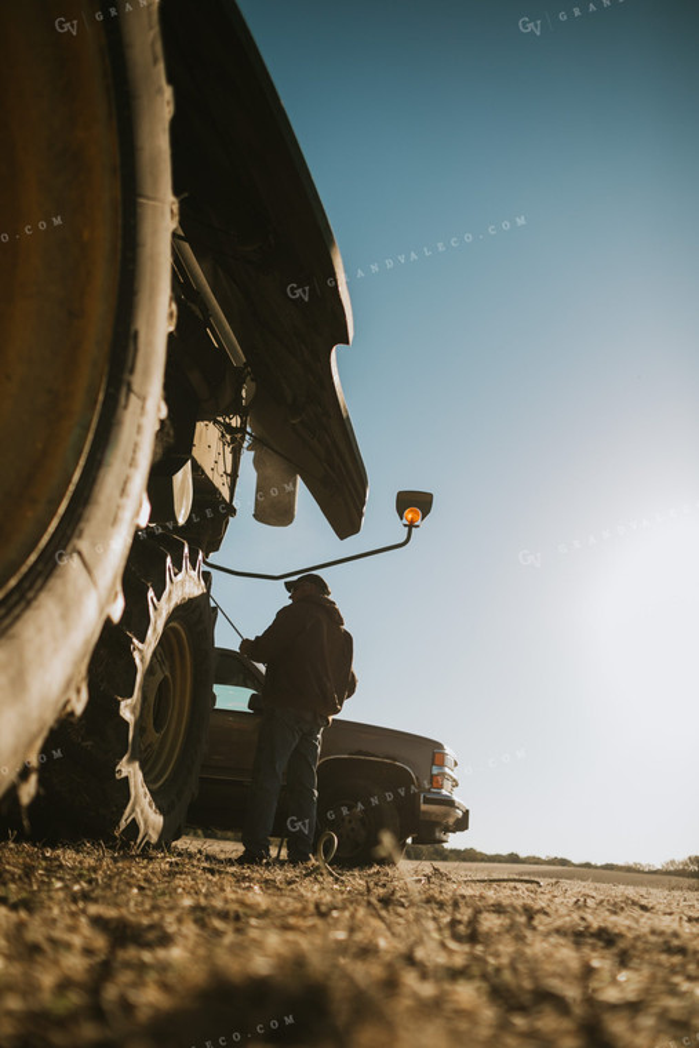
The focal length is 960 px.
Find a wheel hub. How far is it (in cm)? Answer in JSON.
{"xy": [166, 705], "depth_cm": 442.0}
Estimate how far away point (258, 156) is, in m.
3.091
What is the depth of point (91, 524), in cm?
249.8
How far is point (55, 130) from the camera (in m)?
2.515
